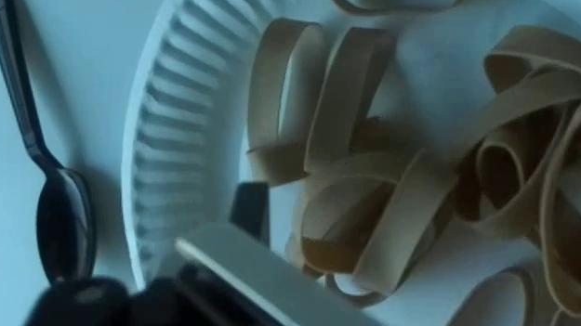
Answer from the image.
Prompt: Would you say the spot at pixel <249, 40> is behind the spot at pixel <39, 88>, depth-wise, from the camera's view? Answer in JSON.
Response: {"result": false}

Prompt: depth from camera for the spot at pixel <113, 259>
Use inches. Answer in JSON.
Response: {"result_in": 11.6}

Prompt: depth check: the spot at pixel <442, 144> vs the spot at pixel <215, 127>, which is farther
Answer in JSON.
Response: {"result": "spot at pixel <215, 127>"}

